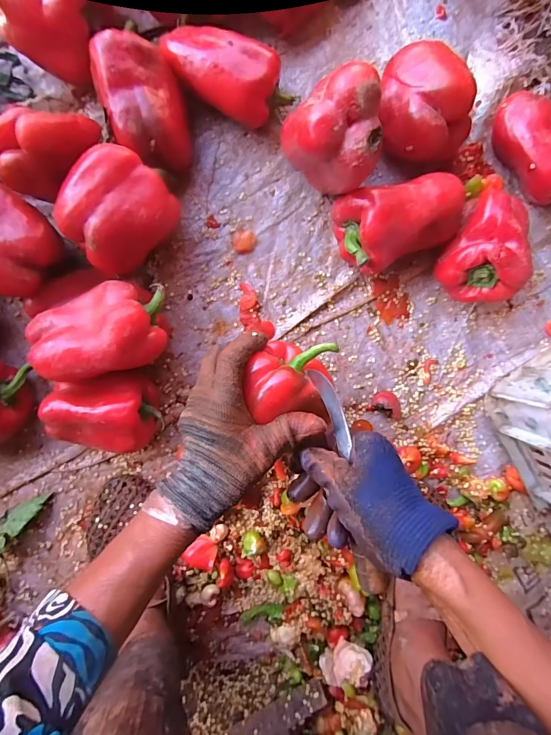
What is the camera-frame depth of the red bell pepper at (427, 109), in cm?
38.6
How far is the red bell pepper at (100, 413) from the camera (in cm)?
40.6
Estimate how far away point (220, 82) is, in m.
0.356
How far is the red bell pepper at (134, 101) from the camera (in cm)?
38.2
